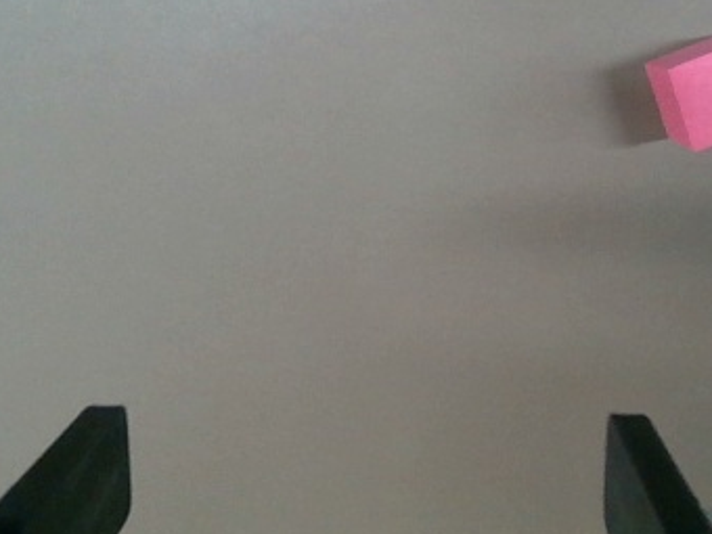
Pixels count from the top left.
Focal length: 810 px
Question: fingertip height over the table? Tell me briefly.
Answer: The drop is 44.5 centimetres.

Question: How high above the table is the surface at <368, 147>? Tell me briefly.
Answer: Its height is 0.0 centimetres.

